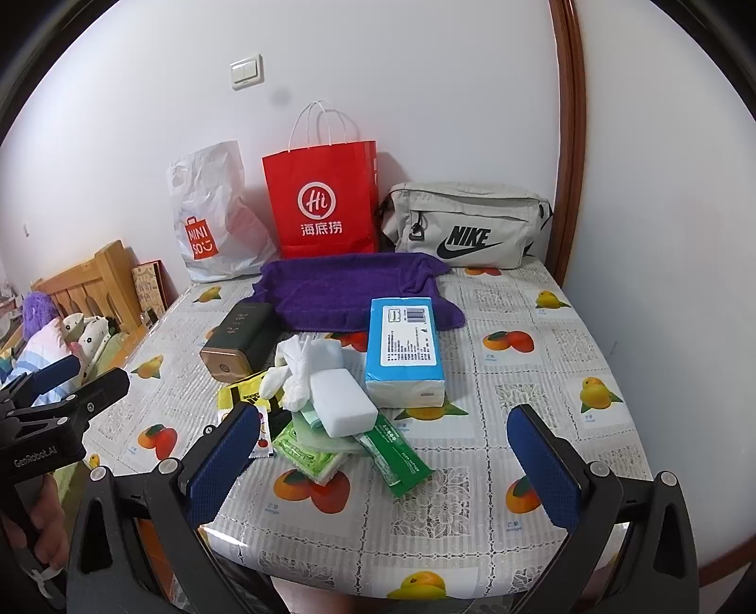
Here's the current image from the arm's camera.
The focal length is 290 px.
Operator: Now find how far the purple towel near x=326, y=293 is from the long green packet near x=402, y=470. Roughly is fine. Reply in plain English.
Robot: Approximately 0.38 metres.
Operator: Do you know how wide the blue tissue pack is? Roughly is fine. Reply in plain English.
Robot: It's about 0.09 metres across.
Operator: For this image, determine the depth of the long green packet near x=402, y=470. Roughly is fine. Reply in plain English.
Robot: It's about 0.26 metres away.
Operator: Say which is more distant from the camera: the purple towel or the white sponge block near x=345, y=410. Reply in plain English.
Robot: The farther one is the purple towel.
